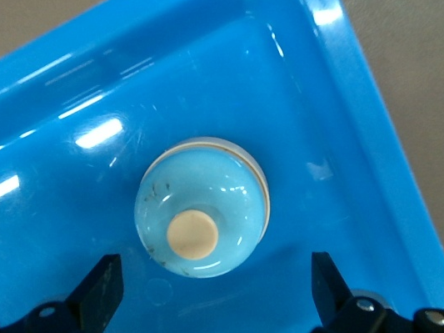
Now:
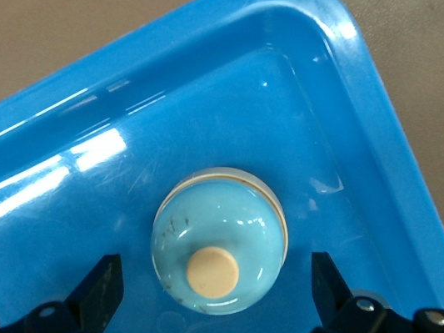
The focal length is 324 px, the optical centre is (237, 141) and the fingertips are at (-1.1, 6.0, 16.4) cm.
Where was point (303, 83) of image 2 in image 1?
[287, 56]
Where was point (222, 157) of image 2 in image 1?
[208, 128]
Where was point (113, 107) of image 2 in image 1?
[104, 72]
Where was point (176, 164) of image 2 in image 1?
[160, 134]
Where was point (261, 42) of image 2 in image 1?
[243, 11]
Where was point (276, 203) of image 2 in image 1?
[260, 174]
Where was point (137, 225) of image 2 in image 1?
[125, 200]
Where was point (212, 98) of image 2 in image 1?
[196, 69]
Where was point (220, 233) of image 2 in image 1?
[202, 197]
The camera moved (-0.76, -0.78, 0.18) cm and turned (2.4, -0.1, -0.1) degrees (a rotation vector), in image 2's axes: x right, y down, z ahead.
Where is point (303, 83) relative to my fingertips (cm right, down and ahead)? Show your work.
In image 1: (287, 56)
Lens distortion: small
Corrected for the turn = (287, 56) rotated by (-2.4, 0.1, 0.1) degrees = (287, 70)
Parallax in x = 287 - 303 = -16 px
Pixels from centre = 287 - 237 = 50 px
Depth = (focal length * move right - pixels from centre * move ahead) / parallax = (324 * (-0.76) - 50 * 0.18) / (-16) = (-246.24 - 9) / (-16) = -255.24 / (-16) = 16.0 cm
Right of the camera = (x - centre x) * depth / focal length = (303 - 237) * 16.0 / 324 = 3.3 cm
Down from the camera = (y - centre y) * depth / focal length = (83 - 141) * 16.0 / 324 = -2.9 cm
Offset = (right, down, depth) - fingertips = (3.3, -2.9, 16.0) - (-1.1, 6.0, 16.4) = (4.4, -8.9, -0.4) cm
Would the fingertips close on that exact spot? no
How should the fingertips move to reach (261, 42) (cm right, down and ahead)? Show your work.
In image 1: (243, 11)
Lens distortion: small
Corrected for the turn = (243, 11) rotated by (-2.4, 0.1, 0.1) degrees = (244, 27)
Parallax in x = 244 - 261 = -17 px
Pixels from centre = 244 - 237 = 7 px
Depth = (focal length * move right - pixels from centre * move ahead) / parallax = (324 * (-0.76) - 7 * 0.18) / (-17) = (-246.24 - 1.26) / (-17) = -247.5 / (-17) = 14.6 cm
Right of the camera = (x - centre x) * depth / focal length = (261 - 237) * 14.6 / 324 = 1.1 cm
Down from the camera = (y - centre y) * depth / focal length = (42 - 141) * 14.6 / 324 = -4.5 cm
Offset = (right, down, depth) - fingertips = (1.1, -4.5, 14.6) - (-1.1, 6.0, 16.4) = (2.2, -10.5, -1.8) cm
Would the fingertips close on that exact spot? no
